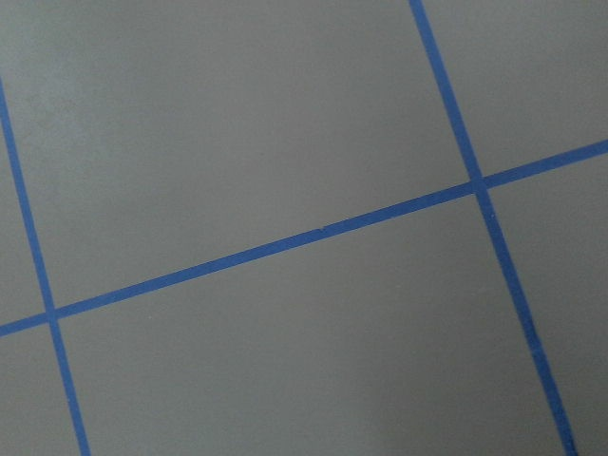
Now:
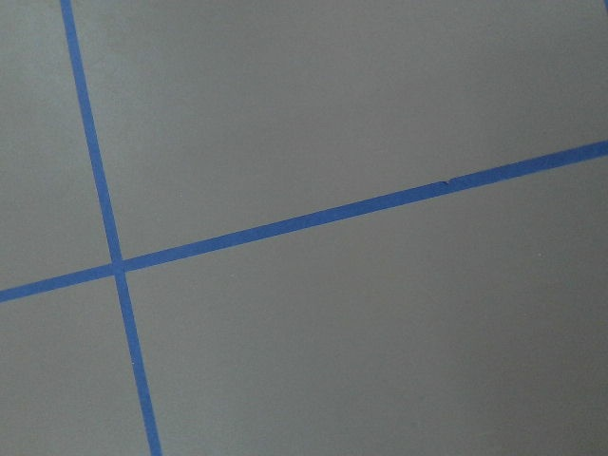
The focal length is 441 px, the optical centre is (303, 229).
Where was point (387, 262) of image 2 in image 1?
[278, 299]
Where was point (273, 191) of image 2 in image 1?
[181, 242]
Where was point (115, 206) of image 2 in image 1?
[47, 261]
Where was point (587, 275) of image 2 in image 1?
[437, 301]
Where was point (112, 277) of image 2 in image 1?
[47, 325]
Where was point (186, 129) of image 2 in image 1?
[105, 192]
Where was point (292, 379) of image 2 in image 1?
[204, 404]
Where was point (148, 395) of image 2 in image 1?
[82, 427]
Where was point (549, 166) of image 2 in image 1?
[402, 213]
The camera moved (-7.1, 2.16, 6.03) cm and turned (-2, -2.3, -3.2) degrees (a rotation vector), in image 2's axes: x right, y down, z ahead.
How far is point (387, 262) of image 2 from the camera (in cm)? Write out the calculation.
In image 1: (278, 299)
Lens distortion: small
Corrected for the turn = (278, 299) rotated by (2, 2.3, 3.2) degrees = (292, 282)
Disparity in x = 292 - 387 = -95 px
Pixels from centre = 292 - 303 = -11 px
Depth = (focal length * move right - pixels from centre * move ahead) / disparity = (441 * (-7.1) - (-11) * 6.03) / (-95) = (-3131.1 - (-66.33)) / (-95) = -3064.77 / (-95) = 32.3 cm
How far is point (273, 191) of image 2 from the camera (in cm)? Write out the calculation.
In image 1: (181, 242)
Lens distortion: small
Corrected for the turn = (181, 242) rotated by (2, 2.3, 3.2) degrees = (200, 220)
Disparity in x = 200 - 273 = -73 px
Pixels from centre = 200 - 303 = -103 px
Depth = (focal length * move right - pixels from centre * move ahead) / disparity = (441 * (-7.1) - (-103) * 6.03) / (-73) = (-3131.1 - (-621.09)) / (-73) = -2510.01 / (-73) = 34.4 cm
